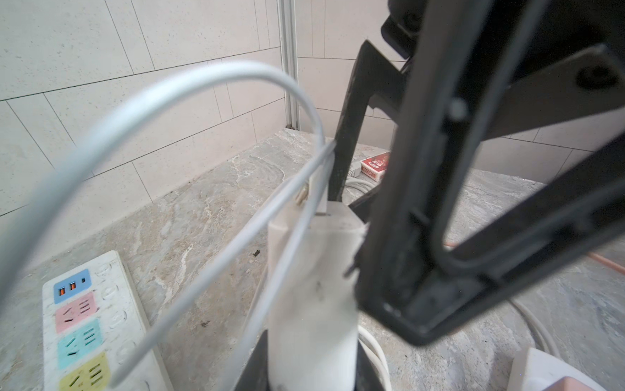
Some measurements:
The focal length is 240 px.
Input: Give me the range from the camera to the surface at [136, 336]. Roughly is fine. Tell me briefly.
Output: Depth: 0.22 metres.
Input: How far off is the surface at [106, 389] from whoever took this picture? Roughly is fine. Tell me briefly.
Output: It's 0.19 metres away.
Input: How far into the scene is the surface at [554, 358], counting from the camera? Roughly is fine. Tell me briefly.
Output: The surface at [554, 358] sits about 0.22 metres away.
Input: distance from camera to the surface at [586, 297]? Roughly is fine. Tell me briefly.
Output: Maybe 0.28 metres.
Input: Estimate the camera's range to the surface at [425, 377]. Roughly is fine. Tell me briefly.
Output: It's 0.22 metres away.
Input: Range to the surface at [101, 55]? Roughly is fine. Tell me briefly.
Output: Around 0.37 metres.
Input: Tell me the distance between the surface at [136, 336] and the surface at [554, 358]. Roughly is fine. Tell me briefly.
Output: Straight line: 0.40 metres.
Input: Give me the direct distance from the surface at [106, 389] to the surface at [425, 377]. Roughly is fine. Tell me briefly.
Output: They're about 0.28 metres apart.
